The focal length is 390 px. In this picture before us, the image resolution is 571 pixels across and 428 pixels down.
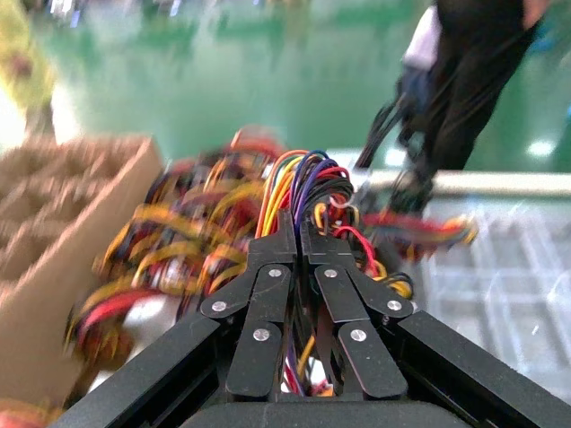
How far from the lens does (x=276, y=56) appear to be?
367.0 cm

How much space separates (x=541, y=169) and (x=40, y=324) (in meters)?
2.38

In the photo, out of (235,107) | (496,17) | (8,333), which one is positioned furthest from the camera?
(235,107)

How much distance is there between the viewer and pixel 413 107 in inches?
78.64

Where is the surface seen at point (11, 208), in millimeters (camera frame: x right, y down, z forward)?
(-399, -8, 547)

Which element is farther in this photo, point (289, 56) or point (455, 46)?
point (289, 56)

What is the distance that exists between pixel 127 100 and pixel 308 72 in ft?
5.00

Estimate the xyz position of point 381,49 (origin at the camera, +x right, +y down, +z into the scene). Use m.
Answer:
(0.859, -1.486, 3.588)

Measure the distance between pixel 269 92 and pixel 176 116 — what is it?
74.7 centimetres

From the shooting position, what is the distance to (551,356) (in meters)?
0.46

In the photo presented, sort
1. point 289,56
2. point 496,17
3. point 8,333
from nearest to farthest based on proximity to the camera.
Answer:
1. point 8,333
2. point 496,17
3. point 289,56

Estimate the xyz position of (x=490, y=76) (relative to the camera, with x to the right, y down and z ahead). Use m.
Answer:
(0.750, -0.503, 1.466)

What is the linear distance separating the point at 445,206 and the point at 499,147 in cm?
196.3

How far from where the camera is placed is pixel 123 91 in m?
3.35

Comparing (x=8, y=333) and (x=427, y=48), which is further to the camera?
(x=427, y=48)

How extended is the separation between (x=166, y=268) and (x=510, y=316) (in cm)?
42.9

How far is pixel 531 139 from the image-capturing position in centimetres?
233.2

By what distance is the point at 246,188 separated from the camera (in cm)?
40.4

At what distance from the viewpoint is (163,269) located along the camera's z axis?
363mm

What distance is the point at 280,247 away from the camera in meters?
0.14

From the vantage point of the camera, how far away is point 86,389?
1.389ft

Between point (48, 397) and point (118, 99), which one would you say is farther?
point (118, 99)

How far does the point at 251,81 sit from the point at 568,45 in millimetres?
2660
